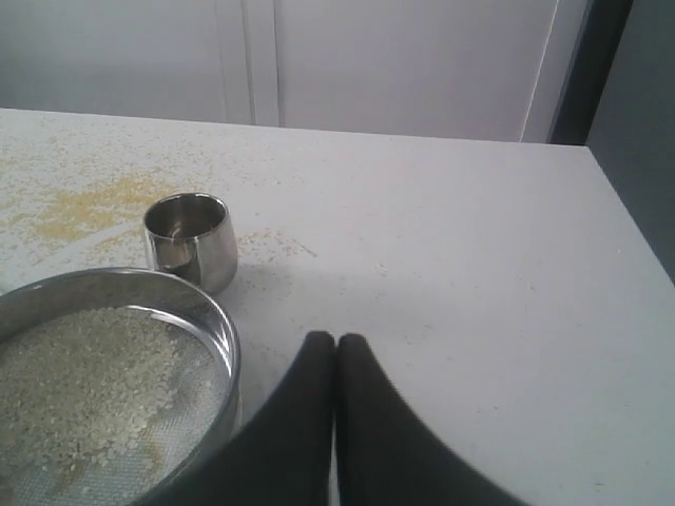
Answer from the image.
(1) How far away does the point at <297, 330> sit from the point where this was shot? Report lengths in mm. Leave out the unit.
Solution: 438
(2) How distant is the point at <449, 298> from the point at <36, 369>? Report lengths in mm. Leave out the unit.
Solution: 334
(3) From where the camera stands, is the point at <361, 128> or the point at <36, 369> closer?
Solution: point at <36, 369>
